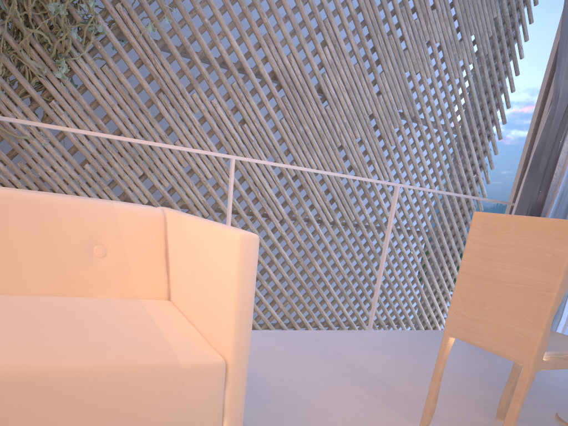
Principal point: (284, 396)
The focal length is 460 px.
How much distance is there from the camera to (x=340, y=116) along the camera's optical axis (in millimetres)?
3004

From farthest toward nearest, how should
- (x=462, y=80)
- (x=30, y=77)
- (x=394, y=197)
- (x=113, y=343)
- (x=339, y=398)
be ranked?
(x=462, y=80) > (x=30, y=77) > (x=394, y=197) > (x=339, y=398) > (x=113, y=343)

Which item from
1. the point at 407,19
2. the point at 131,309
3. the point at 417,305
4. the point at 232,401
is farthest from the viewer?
the point at 417,305

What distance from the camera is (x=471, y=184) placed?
3.85 metres

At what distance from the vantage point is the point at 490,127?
369 centimetres

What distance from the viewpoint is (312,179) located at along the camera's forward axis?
3.09m

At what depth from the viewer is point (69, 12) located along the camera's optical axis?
2.16 meters

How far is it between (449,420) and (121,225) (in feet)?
2.43

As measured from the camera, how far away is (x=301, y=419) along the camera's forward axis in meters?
0.89

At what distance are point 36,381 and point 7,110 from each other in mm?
2203

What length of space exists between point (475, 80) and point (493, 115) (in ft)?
1.05

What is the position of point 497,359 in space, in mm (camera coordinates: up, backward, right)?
(122, -1491, 697)

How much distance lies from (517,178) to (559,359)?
1344 mm

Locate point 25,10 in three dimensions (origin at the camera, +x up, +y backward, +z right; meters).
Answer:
(1.74, -2.05, -1.16)

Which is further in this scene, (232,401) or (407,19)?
(407,19)

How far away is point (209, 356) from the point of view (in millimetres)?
548

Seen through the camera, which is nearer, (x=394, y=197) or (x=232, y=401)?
(x=232, y=401)

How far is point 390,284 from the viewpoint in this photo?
3.80 meters

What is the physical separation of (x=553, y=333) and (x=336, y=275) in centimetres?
274

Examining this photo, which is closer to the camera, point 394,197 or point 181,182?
point 394,197

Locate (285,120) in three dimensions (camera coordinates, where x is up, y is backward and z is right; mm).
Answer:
(1711, -2825, 9)

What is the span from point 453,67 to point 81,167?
272 cm

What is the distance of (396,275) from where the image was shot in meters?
3.79
